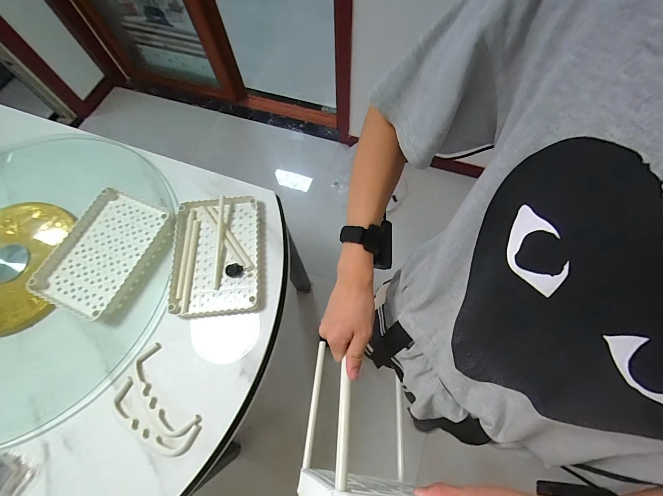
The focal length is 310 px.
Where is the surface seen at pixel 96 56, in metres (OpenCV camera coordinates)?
(-1.487, -1.210, 1.941)

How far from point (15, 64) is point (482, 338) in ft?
8.439

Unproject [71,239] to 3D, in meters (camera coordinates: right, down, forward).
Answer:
(-0.624, -0.020, 0.737)

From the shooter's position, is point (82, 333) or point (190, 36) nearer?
point (82, 333)

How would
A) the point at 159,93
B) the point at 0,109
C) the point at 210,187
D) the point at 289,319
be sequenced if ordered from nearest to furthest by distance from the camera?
1. the point at 210,187
2. the point at 0,109
3. the point at 289,319
4. the point at 159,93

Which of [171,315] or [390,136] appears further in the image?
[171,315]

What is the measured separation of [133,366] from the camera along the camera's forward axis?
0.650 m

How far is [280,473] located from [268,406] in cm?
27.2

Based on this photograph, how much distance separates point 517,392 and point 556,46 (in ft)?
1.004

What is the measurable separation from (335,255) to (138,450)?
1.139 m

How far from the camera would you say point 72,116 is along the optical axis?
2.000 meters

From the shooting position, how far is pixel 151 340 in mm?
669

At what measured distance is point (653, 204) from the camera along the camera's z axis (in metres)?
0.171

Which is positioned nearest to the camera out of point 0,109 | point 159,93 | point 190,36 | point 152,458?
point 152,458

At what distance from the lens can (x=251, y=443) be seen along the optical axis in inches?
51.61

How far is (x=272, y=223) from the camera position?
771 millimetres

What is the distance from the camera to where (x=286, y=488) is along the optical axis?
4.223 ft

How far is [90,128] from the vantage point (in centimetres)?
207.3

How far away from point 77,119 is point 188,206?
1998mm

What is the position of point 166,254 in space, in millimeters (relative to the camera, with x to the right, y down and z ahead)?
(-391, 16, 729)

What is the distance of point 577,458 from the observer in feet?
1.015

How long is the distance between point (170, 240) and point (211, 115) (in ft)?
4.625

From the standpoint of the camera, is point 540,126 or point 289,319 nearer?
point 540,126
